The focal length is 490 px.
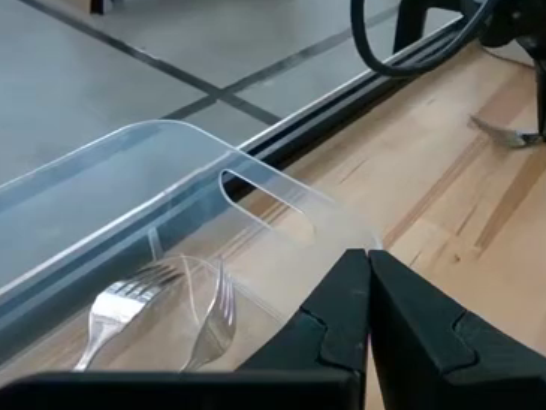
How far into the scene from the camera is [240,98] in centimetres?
217.6

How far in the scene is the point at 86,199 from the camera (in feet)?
0.783

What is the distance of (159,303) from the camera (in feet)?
0.807

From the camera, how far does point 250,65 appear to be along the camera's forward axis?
2424 mm

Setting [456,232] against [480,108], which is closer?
[456,232]

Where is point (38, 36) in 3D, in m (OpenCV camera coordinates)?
(-1.261, -0.913, 2.726)

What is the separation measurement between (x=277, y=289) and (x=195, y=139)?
3.46 inches

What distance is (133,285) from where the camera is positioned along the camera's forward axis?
0.251 metres

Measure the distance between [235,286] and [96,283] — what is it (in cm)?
7.0

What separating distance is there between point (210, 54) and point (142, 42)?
1.321 feet

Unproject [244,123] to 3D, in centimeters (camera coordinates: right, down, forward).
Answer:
(-11.2, -33.9, 202.2)

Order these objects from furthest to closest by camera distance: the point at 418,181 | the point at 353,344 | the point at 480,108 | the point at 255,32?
the point at 255,32 > the point at 480,108 > the point at 418,181 > the point at 353,344

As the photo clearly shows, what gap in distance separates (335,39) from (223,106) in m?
0.917

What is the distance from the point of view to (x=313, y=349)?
6.2 cm

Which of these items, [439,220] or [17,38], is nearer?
[439,220]

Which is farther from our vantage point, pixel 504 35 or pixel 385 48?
pixel 385 48

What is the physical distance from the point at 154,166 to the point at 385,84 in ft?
0.765

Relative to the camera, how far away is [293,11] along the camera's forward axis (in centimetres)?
297.3

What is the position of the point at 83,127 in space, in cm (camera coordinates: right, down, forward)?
(-75.8, -31.3, 203.1)

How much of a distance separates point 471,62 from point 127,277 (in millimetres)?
377

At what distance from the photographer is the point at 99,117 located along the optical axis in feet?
6.851

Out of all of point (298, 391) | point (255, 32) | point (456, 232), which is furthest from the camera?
point (255, 32)

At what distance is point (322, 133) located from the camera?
35.8 cm
